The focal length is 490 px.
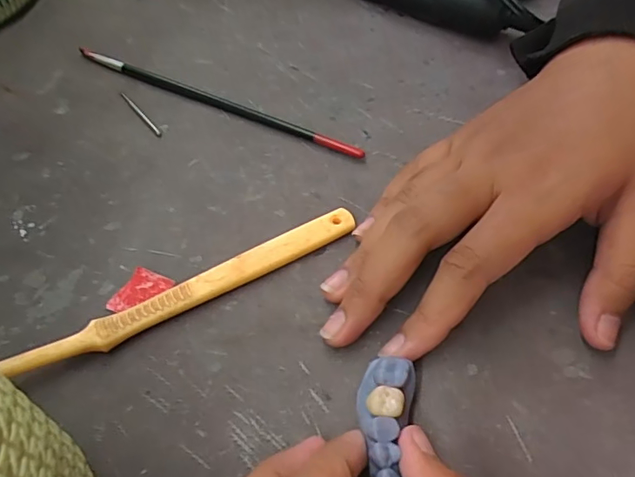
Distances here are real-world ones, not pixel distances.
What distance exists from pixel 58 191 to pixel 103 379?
0.093 m

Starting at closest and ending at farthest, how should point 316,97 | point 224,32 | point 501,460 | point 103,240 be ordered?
1. point 501,460
2. point 103,240
3. point 316,97
4. point 224,32

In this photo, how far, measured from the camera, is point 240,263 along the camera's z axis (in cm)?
19.0

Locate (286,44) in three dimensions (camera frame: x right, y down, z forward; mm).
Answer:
(-18, -111, 281)

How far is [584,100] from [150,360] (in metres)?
0.188

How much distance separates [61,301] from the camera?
0.616ft

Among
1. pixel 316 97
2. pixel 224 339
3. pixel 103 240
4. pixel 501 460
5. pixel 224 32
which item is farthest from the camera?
pixel 224 32

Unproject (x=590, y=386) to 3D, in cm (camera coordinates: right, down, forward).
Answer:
(9.5, 5.2, 17.1)

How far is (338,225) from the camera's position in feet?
0.668

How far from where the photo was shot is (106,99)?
25.3cm

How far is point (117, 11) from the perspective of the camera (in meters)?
0.298

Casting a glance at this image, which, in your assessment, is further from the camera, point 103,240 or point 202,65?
point 202,65

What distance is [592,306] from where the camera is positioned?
0.175 m

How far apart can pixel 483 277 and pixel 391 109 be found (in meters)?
0.120

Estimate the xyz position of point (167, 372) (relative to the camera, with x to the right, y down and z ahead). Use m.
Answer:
(-0.053, 0.047, 0.173)

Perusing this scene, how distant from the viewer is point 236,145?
0.236 m

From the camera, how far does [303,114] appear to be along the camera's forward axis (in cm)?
24.9

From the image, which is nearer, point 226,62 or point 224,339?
point 224,339

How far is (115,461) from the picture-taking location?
156 mm

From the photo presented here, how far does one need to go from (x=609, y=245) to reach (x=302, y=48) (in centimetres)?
18.9

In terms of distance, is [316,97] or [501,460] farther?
[316,97]

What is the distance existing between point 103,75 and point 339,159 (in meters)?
0.140

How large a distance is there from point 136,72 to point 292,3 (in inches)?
4.29
